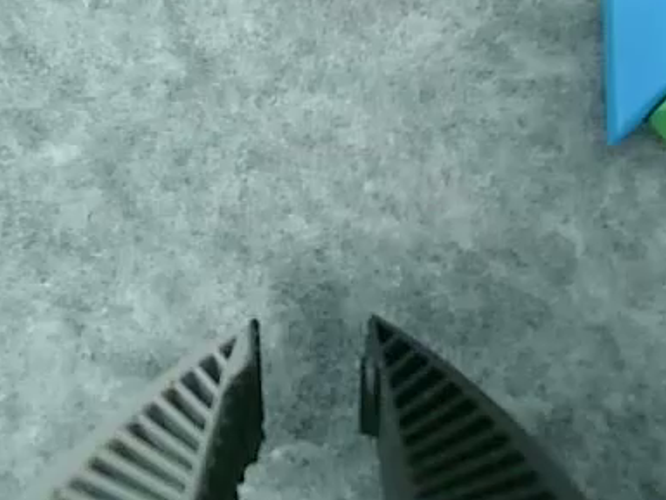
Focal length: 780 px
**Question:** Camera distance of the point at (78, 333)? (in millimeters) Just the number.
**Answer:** 157

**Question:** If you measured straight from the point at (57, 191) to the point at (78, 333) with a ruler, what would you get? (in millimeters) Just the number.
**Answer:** 30

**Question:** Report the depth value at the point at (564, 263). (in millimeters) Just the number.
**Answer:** 151

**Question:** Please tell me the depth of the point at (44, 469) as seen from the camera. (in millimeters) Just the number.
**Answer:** 152

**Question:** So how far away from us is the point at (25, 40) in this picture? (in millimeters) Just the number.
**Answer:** 171

